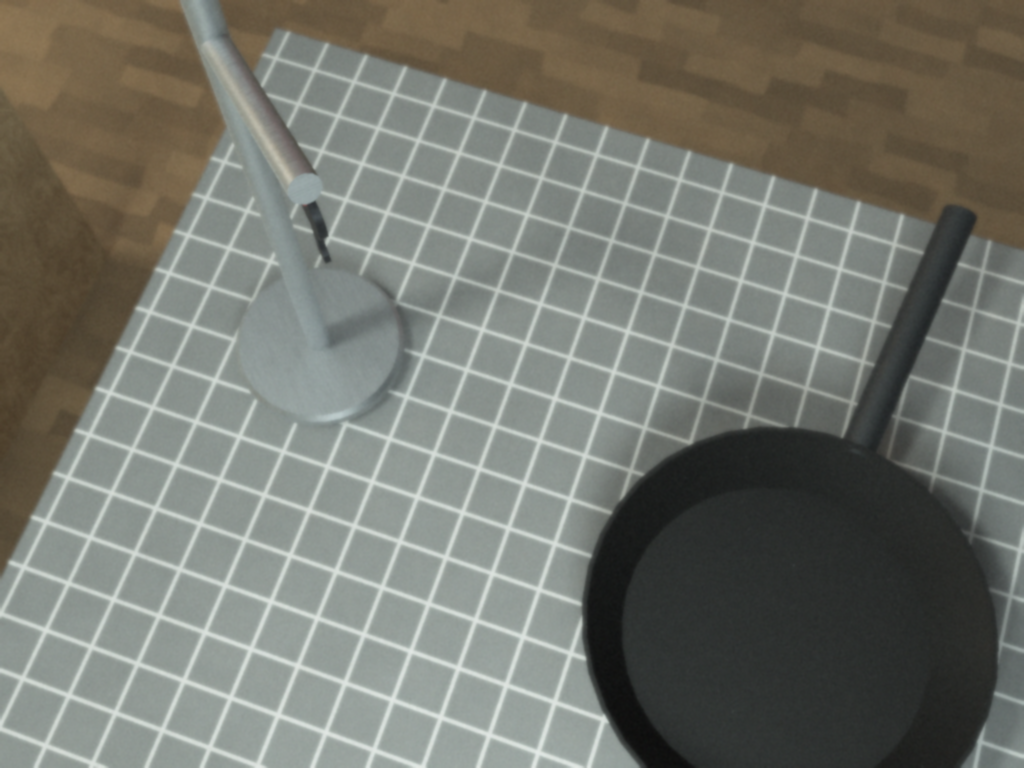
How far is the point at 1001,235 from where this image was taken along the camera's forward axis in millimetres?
1556

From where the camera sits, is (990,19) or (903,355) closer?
(903,355)

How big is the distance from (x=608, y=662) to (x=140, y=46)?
1215 mm

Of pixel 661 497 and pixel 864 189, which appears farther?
pixel 864 189

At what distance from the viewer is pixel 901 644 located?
0.770 m

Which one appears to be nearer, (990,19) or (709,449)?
(709,449)

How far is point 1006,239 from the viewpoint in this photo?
1.554 meters

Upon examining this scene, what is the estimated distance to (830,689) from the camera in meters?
0.760

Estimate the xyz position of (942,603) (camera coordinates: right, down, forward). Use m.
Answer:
(0.259, 0.132, 0.765)

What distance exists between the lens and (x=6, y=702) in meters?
0.760

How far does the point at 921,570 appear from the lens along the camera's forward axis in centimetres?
77.7

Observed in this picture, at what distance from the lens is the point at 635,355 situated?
33.16 inches

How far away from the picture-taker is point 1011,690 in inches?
30.08

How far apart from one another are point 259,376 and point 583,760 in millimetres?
314

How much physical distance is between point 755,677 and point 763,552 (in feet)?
0.253

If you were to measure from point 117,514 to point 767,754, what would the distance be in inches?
16.71

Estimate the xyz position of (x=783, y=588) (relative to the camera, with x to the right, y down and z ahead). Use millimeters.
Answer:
(167, 126, 782)
